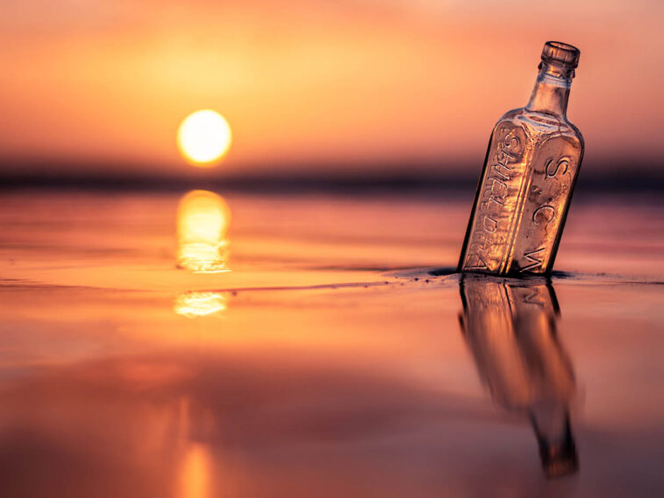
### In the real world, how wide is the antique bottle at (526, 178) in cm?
6.1 cm.

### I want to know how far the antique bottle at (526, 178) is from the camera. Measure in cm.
76.9 cm.

